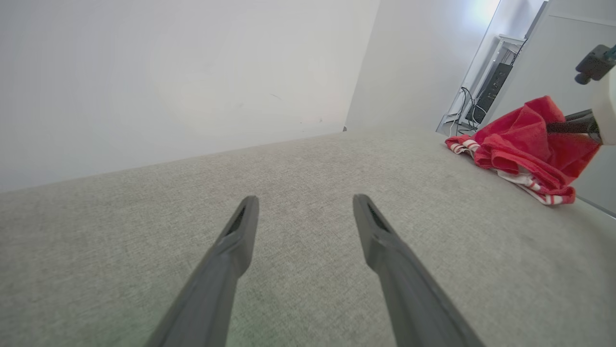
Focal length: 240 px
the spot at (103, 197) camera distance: 18 centimeters
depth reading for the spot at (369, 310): 13 centimeters
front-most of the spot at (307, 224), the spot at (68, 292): The spot at (68, 292)
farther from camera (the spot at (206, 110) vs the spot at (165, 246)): The spot at (206, 110)
